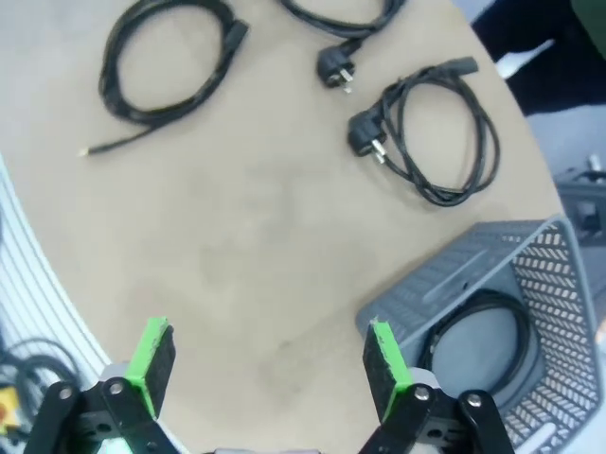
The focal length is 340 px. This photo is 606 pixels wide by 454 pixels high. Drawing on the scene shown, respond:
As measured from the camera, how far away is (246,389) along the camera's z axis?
35.9 cm

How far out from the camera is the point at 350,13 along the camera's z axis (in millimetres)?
336

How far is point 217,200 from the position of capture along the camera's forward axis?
340 mm

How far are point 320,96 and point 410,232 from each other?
175 millimetres

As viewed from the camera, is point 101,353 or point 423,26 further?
point 101,353

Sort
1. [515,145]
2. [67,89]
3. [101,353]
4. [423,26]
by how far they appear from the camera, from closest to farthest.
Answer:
[67,89], [423,26], [515,145], [101,353]

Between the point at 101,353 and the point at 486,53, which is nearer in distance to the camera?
the point at 486,53

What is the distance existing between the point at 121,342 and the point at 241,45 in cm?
35.6

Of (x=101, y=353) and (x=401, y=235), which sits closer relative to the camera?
(x=401, y=235)

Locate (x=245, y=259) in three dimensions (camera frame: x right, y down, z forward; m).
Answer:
(-0.059, 0.025, 0.347)

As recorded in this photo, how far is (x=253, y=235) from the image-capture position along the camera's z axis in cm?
34.6

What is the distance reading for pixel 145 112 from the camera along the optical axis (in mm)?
314

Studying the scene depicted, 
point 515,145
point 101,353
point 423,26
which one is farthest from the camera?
point 101,353

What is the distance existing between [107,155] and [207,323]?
213 mm

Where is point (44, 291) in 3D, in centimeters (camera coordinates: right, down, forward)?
(-44.4, 9.8, 46.7)

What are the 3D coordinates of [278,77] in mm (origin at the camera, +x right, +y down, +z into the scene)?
(-26, -166, 335)

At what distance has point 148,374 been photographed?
0.094 metres

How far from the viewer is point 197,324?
348 mm

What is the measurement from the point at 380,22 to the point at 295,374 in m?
0.401

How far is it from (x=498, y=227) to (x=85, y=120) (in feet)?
1.516

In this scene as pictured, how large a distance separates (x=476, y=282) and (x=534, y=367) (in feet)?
0.962

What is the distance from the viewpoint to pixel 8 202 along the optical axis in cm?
44.7

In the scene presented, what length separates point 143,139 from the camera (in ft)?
1.069
